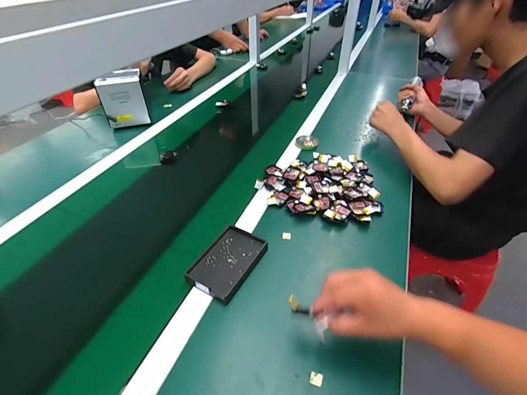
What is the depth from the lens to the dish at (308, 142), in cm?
86.0
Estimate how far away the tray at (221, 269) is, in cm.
53.5
